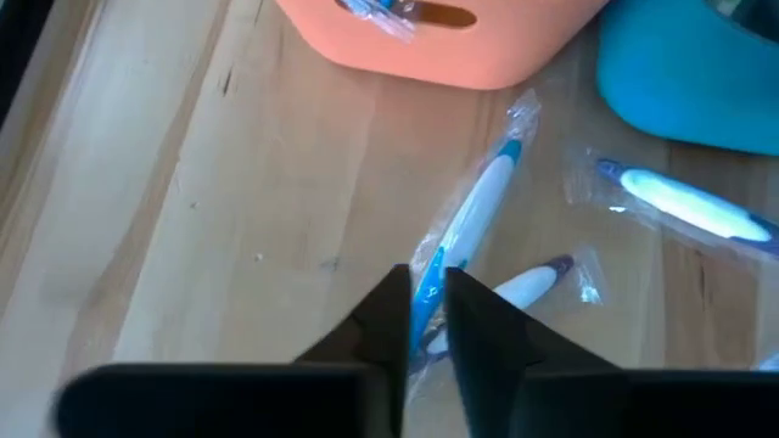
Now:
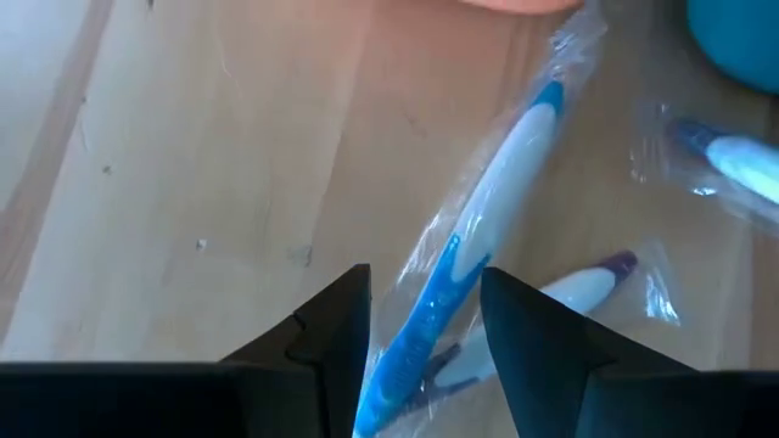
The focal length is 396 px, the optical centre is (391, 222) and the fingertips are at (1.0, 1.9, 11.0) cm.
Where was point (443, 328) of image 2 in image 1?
[434, 311]
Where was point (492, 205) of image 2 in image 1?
[467, 226]
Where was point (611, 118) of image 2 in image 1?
[551, 162]
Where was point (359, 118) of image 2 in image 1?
[369, 168]
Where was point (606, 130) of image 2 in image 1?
[548, 170]
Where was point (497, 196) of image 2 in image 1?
[471, 220]
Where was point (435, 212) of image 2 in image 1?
[425, 232]
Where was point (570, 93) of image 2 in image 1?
[524, 147]
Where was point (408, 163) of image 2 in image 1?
[406, 199]
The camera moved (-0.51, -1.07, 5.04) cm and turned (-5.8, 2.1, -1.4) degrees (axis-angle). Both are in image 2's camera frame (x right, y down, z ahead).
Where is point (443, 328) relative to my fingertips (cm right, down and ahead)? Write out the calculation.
Same point in image 1: (434, 311)
Lens distortion: small
Corrected for the turn = (434, 311) rotated by (5.8, -2.1, 1.4) degrees = (417, 270)
Parallax in y = 270 − 328 = -58 px
Pixels from centre = 270 − 222 = 48 px
Depth = (focal length × move down − pixels from centre × move ahead) ÷ parallax = (396 × (-1.07) − 48 × 5.04) ÷ (-58) = (-423.72 − 241.92) ÷ (-58) = -665.64 ÷ (-58) = 11.5 cm
Right of the camera = (x − centre x) × depth ÷ focal length = (443 − 391) × 11.5 ÷ 396 = 1.5 cm
Down from the camera = (y − centre y) × depth ÷ focal length = (328 − 222) × 11.5 ÷ 396 = 3.1 cm
Offset = (right, down, depth) − fingertips = (1.5, 3.1, 11.5) − (1.0, 1.9, 11.0) = (0.5, 1.2, 0.5) cm
Between the fingers? maybe
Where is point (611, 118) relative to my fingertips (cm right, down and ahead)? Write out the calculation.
Same point in image 1: (551, 162)
Lens distortion: small
Corrected for the turn = (551, 162) rotated by (5.8, -2.1, 1.4) degrees = (539, 125)
Parallax in x = 539 − 611 = -72 px
Pixels from centre = 539 − 391 = 148 px
Depth = (focal length × move right − pixels from centre × move ahead) ÷ parallax = (396 × (-0.51) − 148 × 5.04) ÷ (-72) = (-201.96 − 745.92) ÷ (-72) = -947.88 ÷ (-72) = 13.2 cm
Right of the camera = (x − centre x) × depth ÷ focal length = (611 − 391) × 13.2 ÷ 396 = 7.3 cm
Down from the camera = (y − centre y) × depth ÷ focal length = (118 − 222) × 13.2 ÷ 396 = -3.5 cm
Offset = (right, down, depth) − fingertips = (7.3, -3.5, 13.2) − (1.0, 1.9, 11.0) = (6.3, -5.4, 2.2) cm
Between the fingers? no
